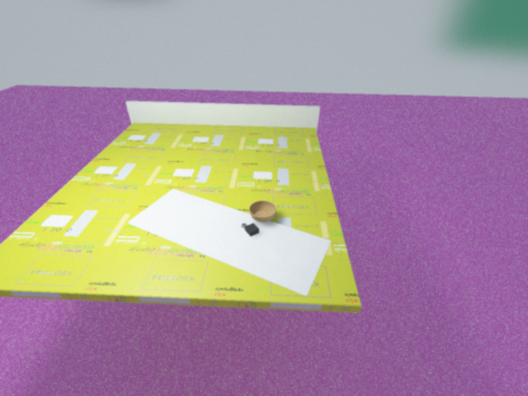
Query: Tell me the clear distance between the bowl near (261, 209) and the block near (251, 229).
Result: About 1.3 cm.
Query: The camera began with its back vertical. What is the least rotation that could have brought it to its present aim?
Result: About 36°.
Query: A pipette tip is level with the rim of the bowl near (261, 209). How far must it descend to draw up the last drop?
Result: About 3.0 cm.
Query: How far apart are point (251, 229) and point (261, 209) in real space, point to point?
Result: About 10.9 cm.
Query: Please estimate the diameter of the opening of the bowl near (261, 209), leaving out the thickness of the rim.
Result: About 8.0 cm.
